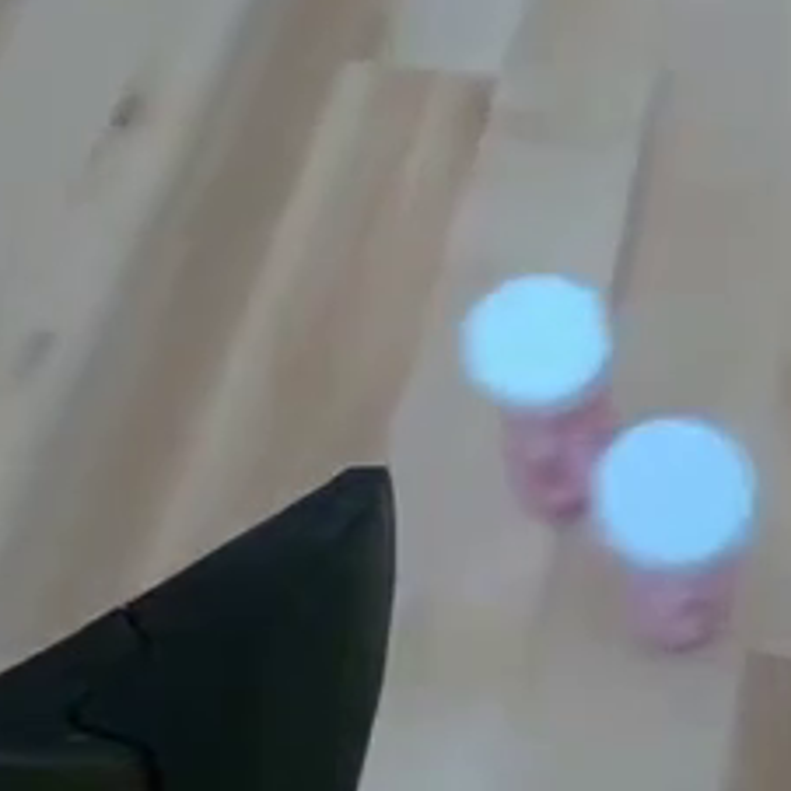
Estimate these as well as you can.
Operator: So in this shot, is the white cap at pixel 677,481 right or left of the small bottle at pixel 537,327?
Robot: Right
Operator: Considering only width, is the small bottle narrow enough to pass between fingers opened to 32 mm? Yes or no?
Robot: Yes
Operator: Does the white cap at pixel 677,481 span less than 10 mm in width? Yes or no?
Robot: No
Operator: If the white cap at pixel 677,481 were slid to the small bottle, which way would it move in the image, down or up?
Robot: Up
